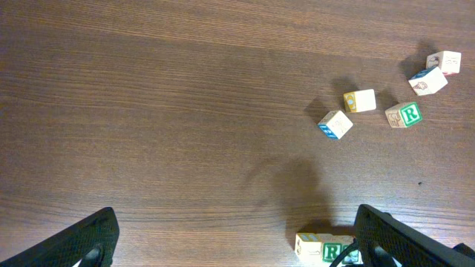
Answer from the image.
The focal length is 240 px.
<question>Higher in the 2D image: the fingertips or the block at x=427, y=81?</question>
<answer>The block at x=427, y=81.</answer>
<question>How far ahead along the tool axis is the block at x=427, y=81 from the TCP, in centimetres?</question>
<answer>28.9 centimetres.</answer>
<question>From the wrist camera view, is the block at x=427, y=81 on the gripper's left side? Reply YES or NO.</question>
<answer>NO.</answer>
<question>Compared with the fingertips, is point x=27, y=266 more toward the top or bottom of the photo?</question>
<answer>Bottom.</answer>
